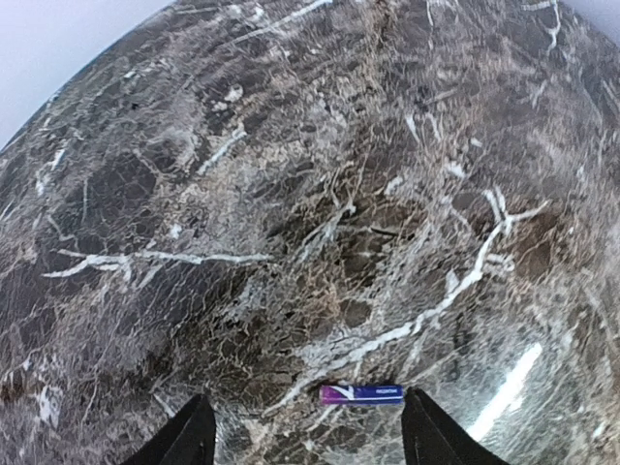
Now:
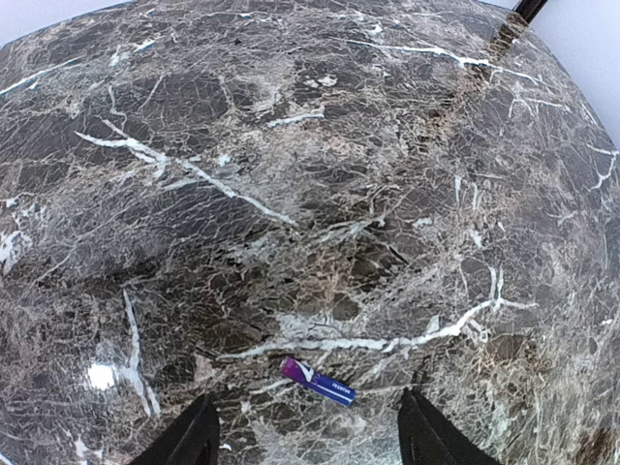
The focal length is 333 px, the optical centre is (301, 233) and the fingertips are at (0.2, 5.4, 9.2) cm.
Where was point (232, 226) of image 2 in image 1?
[214, 290]
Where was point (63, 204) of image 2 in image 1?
[67, 345]
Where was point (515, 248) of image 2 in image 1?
[501, 155]
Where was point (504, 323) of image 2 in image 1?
[523, 239]
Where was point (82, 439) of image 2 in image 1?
out of view
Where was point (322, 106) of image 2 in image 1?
[240, 123]
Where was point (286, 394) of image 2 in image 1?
[340, 417]
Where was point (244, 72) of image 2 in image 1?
[153, 132]
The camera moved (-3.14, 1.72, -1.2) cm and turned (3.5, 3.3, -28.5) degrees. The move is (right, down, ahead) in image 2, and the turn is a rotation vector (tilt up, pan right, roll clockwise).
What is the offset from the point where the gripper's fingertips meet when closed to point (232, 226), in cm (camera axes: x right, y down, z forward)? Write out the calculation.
Match in image 1: (214, 290)
Lens distortion: small
Corrected for the turn = (214, 290) rotated by (-3.5, -3.3, 28.5) degrees = (171, 257)
Shift in x = 171 − 232 = -61 px
Pixels from centre = 171 − 301 = -130 px
Depth = (focal length × move right − pixels from centre × move ahead) / shift = (333 × (-3.14) − (-130) × (-1.2)) / (-61) = (-1045.62 − 156) / (-61) = -1201.62 / (-61) = 19.7 cm
Right of the camera = (x − centre x) × depth / focal length = (232 − 301) × 19.7 / 333 = -4.1 cm
Down from the camera = (y − centre y) × depth / focal length = (226 − 233) × 19.7 / 333 = -0.4 cm
Offset = (right, down, depth) − fingertips = (-4.1, -0.4, 19.7) − (0.2, 5.4, 9.2) = (-4.3, -5.8, 10.5) cm
Would closing now pinch that exact spot? no
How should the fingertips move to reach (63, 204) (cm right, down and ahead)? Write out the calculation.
Match in image 1: (67, 345)
Lens distortion: too large to triangulate
Depth by eye ≈ 17.4 cm
Right of the camera ≈ -15.2 cm
Down from the camera ≈ -1.8 cm
Offset = (right, down, depth) − fingertips = (-15.2, -1.8, 17.4) − (0.2, 5.4, 9.2) = (-15.4, -7.2, 8.2) cm
Would closing now pinch that exact spot? no
